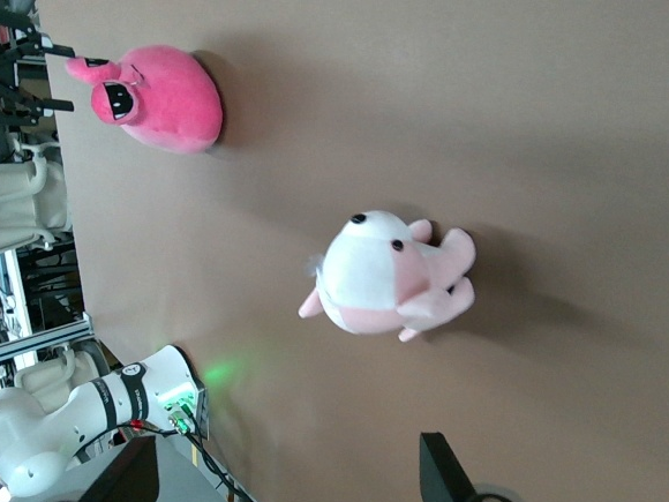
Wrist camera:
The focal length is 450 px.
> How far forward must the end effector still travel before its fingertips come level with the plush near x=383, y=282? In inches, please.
9.0 in
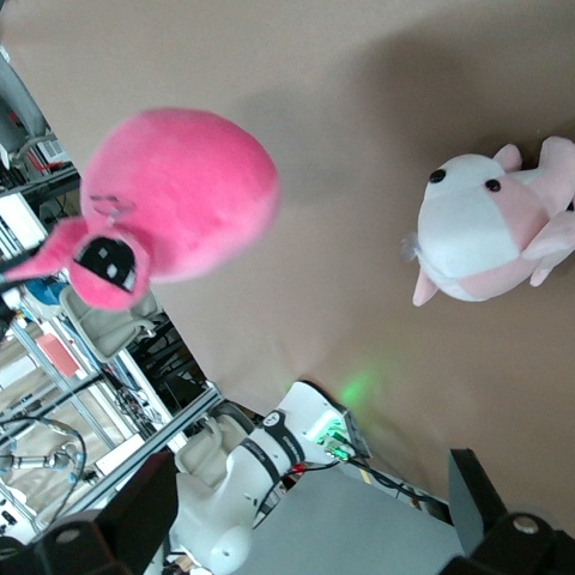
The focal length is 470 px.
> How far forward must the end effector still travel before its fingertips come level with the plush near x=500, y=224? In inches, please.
7.2 in
